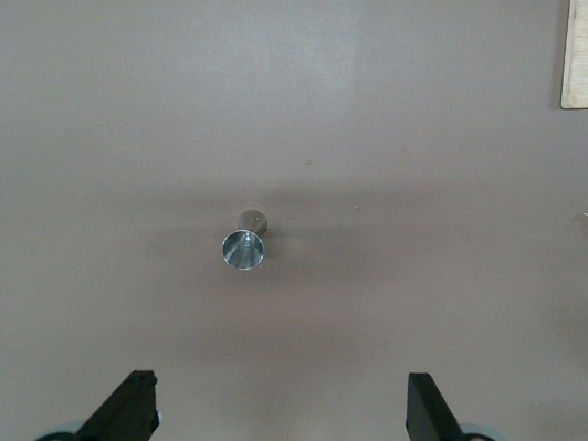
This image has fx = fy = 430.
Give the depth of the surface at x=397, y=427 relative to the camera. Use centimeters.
69.2 cm
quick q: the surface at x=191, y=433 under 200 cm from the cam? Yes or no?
yes
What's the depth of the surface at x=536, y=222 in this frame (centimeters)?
60.0 cm
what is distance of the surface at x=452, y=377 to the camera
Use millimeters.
668 mm
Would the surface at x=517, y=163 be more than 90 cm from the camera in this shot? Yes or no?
no
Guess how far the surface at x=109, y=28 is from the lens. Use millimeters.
537 mm
